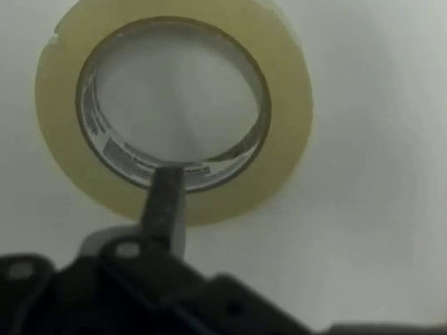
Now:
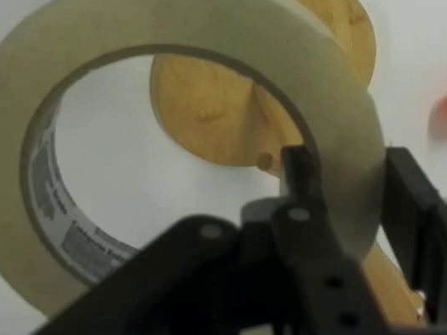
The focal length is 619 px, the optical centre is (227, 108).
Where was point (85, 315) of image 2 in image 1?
on the gripper
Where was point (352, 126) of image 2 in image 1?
moved
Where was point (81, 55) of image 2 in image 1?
moved
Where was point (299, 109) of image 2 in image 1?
moved
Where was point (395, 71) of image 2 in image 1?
out of view
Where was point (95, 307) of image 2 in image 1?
on the gripper
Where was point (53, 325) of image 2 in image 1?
on the gripper
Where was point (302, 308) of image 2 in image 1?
on the gripper
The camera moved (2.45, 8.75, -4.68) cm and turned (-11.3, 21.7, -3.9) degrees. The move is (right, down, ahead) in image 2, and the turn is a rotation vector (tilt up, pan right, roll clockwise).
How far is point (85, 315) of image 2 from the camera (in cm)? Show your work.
Match in image 1: it moves with the camera, so can't triangulate
Depth by eye ≈ 9.7 cm
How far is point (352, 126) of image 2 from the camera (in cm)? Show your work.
Match in image 1: it moved, so can't triangulate
Depth by eye ≈ 16.0 cm
